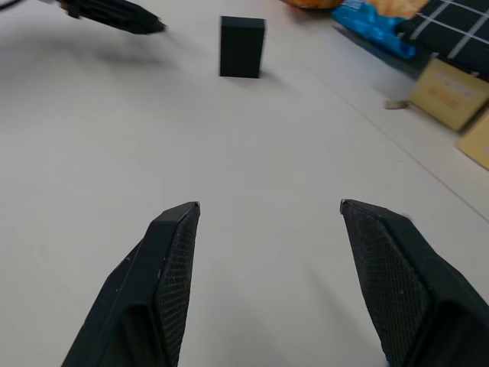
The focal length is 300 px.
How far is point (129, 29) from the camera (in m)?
0.30
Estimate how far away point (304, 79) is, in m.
0.34
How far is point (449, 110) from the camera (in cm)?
28.9
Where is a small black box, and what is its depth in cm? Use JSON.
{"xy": [241, 34], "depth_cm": 28.7}
